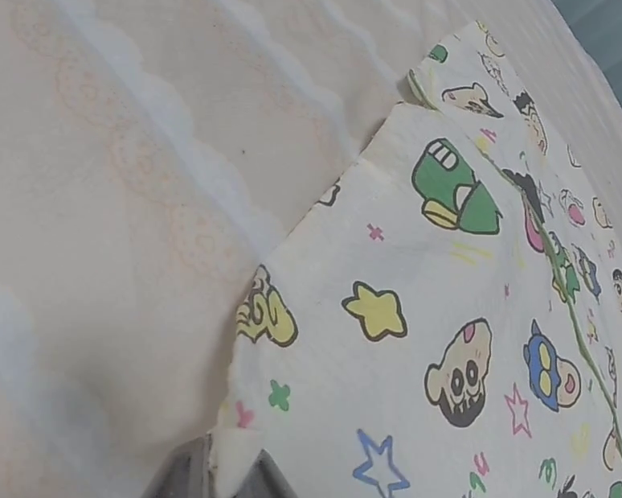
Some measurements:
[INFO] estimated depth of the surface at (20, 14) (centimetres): 10
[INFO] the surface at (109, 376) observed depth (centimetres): 9
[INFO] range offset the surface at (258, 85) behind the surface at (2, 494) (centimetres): 8
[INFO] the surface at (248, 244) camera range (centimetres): 13
